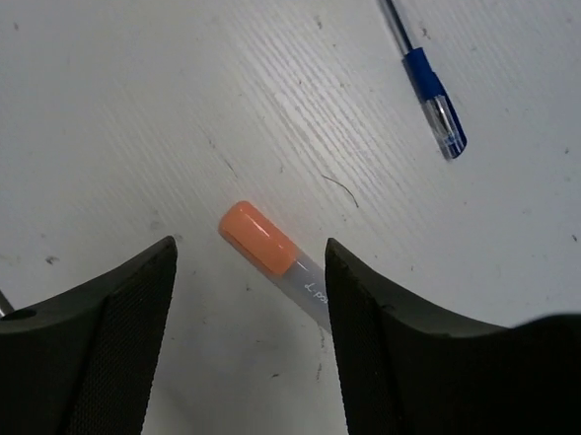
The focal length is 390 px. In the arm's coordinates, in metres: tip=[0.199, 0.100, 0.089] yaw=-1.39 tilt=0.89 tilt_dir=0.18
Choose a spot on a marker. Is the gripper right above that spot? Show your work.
Marker: pixel (253, 235)
Spot straight below the gripper: (253, 234)
Gap right in the picture ≈ -0.001 m
Gap up in the picture ≈ -0.001 m
Picture right, in the arm's axes = (cos(yaw), sin(yaw)) = (cos(-1.39), sin(-1.39)) = (0.180, -0.984)
Picture up, in the arm's axes = (-sin(yaw), cos(yaw)) = (0.984, 0.180)
Move = gap right × picture right + gap up × picture up = -0.001 × (0.180, -0.984) + (-0.001) × (0.984, 0.180) = (-0.001, 0.001) m
New position = tip + move = (0.199, 0.100) + (-0.001, 0.001) = (0.198, 0.101) m
Length of the move = √((-0.001)² + 0.001²) = 0.001 m
Lined up (within 0.02 m)? 0.001 < 0.02, so yes
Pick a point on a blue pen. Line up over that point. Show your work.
Blue pen: pixel (439, 109)
Spot straight below the gripper: (253, 234)
Gap right in the picture ≈ 0.104 m
Gap up in the picture ≈ 0.070 m
Picture right, in the arm's axes = (cos(yaw), sin(yaw)) = (cos(-1.39), sin(-1.39)) = (0.180, -0.984)
Picture up, in the arm's axes = (-sin(yaw), cos(yaw)) = (0.984, 0.180)
Move = gap right × picture right + gap up × picture up = 0.104 × (0.180, -0.984) + 0.070 × (0.984, 0.180) = (0.088, -0.090) m
New position = tip + move = (0.199, 0.100) + (0.088, -0.090) = (0.287, 0.010) m
Length of the move = √(0.088² + (-0.090)²) = 0.126 m
Lined up before moving (within 0.02 m)? 0.126 ≥ 0.02, so no
